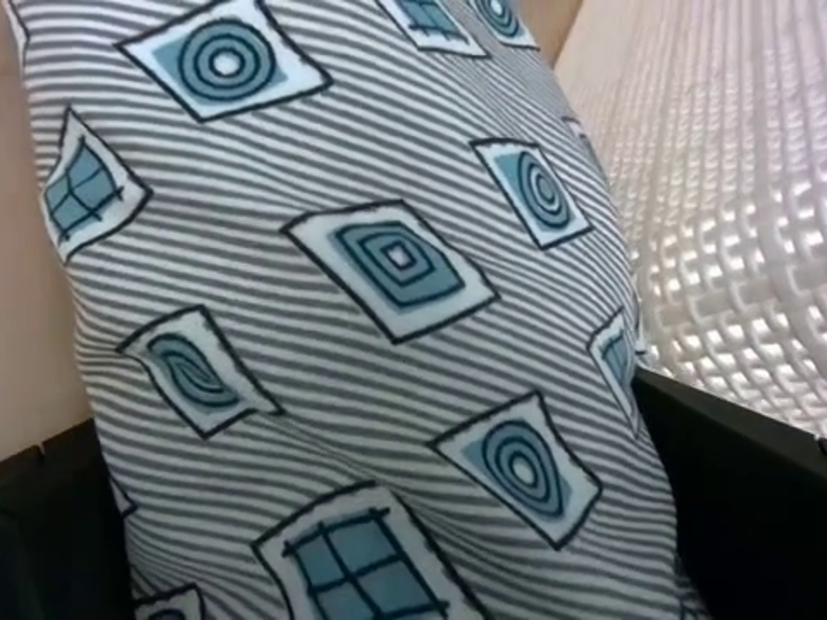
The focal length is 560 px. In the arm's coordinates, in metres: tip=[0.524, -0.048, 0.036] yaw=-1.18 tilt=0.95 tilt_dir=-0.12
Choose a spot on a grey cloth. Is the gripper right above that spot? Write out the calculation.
Grey cloth: at (343, 347)
Spot straight below the gripper: (428, 405)
Error right in the image: about -0.035 m
Error up in the image: about -0.004 m
Image right, in the arm's axes = (cos(yaw), sin(yaw)) = (cos(-1.18), sin(-1.18)) = (0.381, -0.925)
Image up, in the arm's axes = (-sin(yaw), cos(yaw)) = (0.925, 0.381)
Move = error right * image right + error up * image up = -0.035 * (0.381, -0.925) + (-0.004) * (0.925, 0.381) = (-0.017, 0.031) m
New position = tip + move = (0.524, -0.048) + (-0.017, 0.031) = (0.507, -0.017) m
Distance to move = sqrt((-0.017)^2 + 0.031^2) = 0.035 m
Lined up (within 0.02 m)? 0.035 >= 0.02, so no
